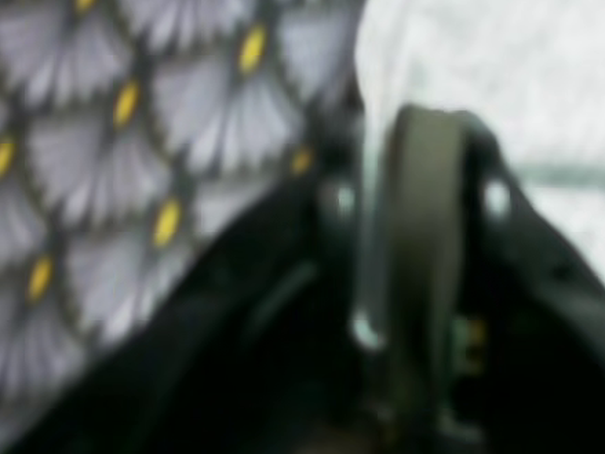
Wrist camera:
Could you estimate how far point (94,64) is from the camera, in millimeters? Maybe 160 mm.
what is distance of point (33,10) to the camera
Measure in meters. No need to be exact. I'd estimate 0.16 m.
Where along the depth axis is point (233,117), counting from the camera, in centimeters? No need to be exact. I'd say 15 cm.
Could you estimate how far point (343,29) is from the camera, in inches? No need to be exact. Its depth is about 6 in.
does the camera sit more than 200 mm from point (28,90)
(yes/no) No.
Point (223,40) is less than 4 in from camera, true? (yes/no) No.
